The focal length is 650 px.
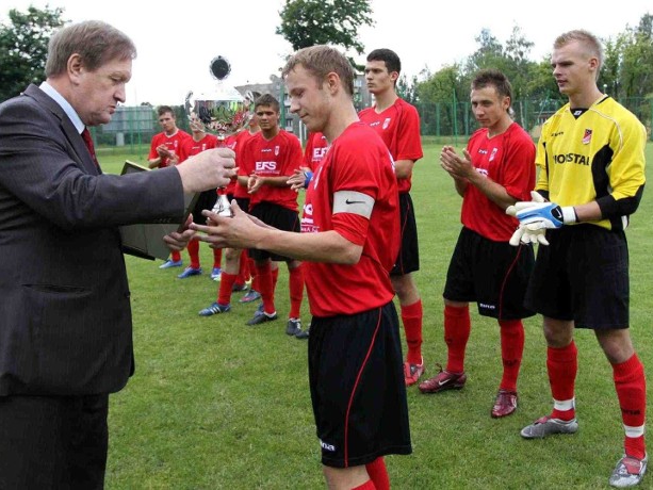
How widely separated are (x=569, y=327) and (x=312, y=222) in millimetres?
2176

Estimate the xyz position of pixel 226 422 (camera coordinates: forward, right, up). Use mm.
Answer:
(4508, -695, -1232)

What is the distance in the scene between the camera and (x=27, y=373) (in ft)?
7.35

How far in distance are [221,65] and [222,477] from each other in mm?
2386

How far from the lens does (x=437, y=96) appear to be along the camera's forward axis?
6600 cm

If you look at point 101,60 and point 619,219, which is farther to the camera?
point 619,219

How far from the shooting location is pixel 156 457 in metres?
4.04

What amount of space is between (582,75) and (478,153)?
1.19 m

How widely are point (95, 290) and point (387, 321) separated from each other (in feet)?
3.87

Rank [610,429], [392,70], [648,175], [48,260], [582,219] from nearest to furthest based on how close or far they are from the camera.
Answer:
[48,260] < [582,219] < [610,429] < [392,70] < [648,175]

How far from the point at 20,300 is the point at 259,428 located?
2512mm

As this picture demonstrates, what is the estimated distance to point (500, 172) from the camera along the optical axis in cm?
462

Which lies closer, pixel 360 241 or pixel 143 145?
pixel 360 241

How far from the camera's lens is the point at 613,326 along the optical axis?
144 inches

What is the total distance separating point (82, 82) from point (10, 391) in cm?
111

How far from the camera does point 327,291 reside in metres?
2.72

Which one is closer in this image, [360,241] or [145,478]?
[360,241]

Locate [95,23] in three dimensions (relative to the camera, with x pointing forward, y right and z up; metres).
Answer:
(2.32, -0.83, 0.79)

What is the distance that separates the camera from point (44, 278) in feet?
7.31

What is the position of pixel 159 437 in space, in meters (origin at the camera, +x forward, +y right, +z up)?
(4.30, -1.11, -1.27)

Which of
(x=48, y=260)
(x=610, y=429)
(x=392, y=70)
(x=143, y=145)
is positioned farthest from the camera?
(x=143, y=145)

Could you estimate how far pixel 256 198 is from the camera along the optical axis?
706cm

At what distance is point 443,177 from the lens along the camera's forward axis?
21.4 meters
